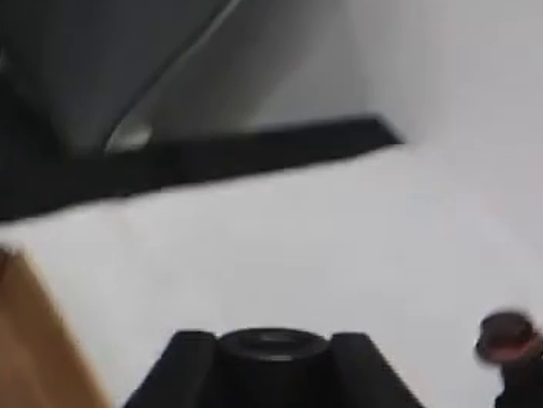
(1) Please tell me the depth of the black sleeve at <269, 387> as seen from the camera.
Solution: roughly 0.104 metres
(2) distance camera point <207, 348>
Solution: roughly 0.108 metres
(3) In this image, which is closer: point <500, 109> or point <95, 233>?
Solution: point <95, 233>
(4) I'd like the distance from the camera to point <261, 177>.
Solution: roughly 0.705 metres
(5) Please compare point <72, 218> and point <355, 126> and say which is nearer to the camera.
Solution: point <72, 218>
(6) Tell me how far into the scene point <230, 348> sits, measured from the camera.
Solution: roughly 0.107 metres
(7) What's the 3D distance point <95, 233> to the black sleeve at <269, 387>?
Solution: roughly 0.479 metres
